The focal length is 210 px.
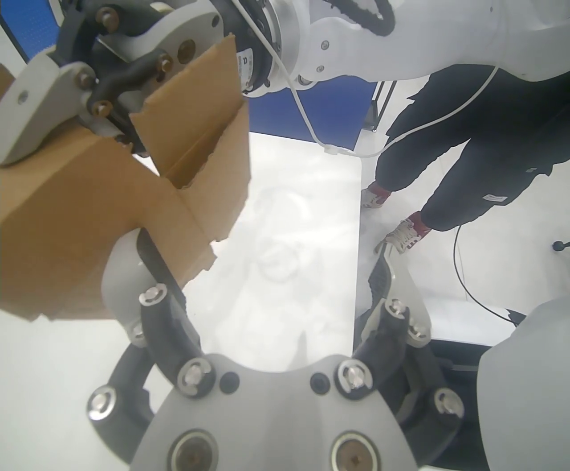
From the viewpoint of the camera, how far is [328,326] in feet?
1.006

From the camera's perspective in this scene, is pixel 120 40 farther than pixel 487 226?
No

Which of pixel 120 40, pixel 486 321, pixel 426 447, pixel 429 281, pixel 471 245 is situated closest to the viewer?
pixel 426 447

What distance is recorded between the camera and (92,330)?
29.5 centimetres

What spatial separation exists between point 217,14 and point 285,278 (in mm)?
305

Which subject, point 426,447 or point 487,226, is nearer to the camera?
point 426,447

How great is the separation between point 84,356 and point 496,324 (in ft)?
3.325

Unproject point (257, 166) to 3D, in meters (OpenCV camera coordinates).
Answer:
(-0.043, -0.154, 0.472)

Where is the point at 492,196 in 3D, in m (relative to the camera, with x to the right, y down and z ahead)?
(0.667, -0.123, 0.618)

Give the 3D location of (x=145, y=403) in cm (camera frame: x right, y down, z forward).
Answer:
(-4.6, 5.8, 7.0)

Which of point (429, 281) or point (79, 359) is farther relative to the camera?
point (429, 281)

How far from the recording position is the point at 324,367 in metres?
0.061

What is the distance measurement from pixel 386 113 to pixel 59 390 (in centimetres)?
231.2

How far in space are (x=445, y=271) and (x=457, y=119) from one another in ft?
2.610

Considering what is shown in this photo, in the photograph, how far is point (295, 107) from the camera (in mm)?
584

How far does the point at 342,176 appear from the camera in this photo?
46.3 centimetres

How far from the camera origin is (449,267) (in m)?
1.085

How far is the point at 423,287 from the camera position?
3.371 feet

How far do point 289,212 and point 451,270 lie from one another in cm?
113.0

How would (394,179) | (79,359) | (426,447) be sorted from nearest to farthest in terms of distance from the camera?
(426,447) → (79,359) → (394,179)

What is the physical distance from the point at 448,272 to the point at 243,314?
1.205 m

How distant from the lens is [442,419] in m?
0.057

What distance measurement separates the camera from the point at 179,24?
8.4 centimetres
